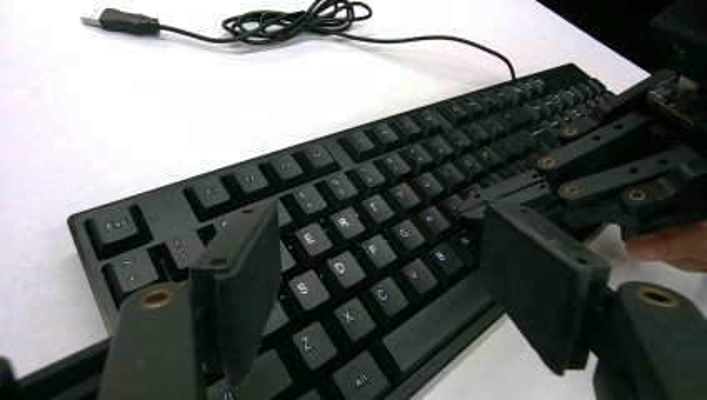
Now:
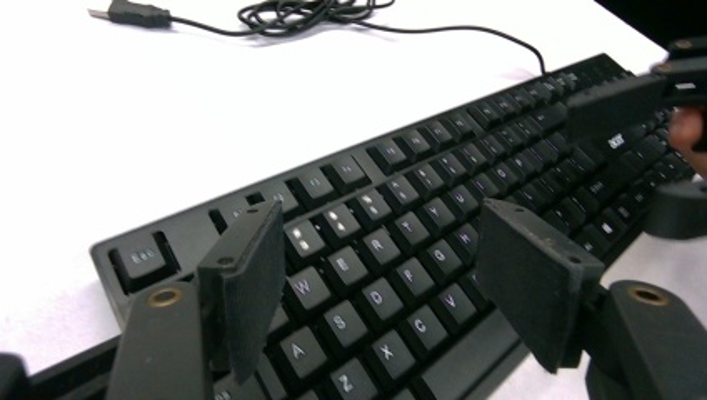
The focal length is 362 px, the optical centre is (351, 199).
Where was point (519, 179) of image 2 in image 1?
[484, 168]
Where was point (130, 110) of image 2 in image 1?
[116, 105]
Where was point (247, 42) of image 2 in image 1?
[230, 49]
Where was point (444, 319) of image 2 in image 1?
[406, 289]
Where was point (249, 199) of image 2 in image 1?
[222, 179]
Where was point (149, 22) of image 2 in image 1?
[138, 30]
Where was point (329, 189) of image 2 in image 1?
[299, 172]
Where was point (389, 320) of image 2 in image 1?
[351, 289]
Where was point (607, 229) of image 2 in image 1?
hidden
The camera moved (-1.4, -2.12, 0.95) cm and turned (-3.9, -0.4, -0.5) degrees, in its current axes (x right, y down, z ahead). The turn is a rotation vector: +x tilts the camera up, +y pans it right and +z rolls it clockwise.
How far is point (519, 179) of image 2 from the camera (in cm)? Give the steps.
Same point in image 1: (484, 168)
Lens distortion: small
Without the rotation = (484, 168) rotated by (3.9, 0.4, 0.5) degrees = (488, 144)
Shift in y = 144 − 179 = -35 px
Pixels from centre = 144 − 199 = -55 px
Depth = (focal length × move down − pixels from centre × move ahead) ÷ shift = (362 × (-2.12) − (-55) × 0.95) ÷ (-35) = (-767.44 − (-52.25)) ÷ (-35) = -715.19 ÷ (-35) = 20.4 cm
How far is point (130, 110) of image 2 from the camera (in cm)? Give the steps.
Same point in image 1: (116, 105)
Lens distortion: small
Without the rotation = (116, 105) rotated by (3.9, 0.4, 0.5) degrees = (116, 77)
Shift in y = 77 − 110 = -33 px
Pixels from centre = 77 − 199 = -122 px
Depth = (focal length × move down − pixels from centre × move ahead) ÷ shift = (362 × (-2.12) − (-122) × 0.95) ÷ (-33) = (-767.44 − (-115.9)) ÷ (-33) = -651.54 ÷ (-33) = 19.7 cm
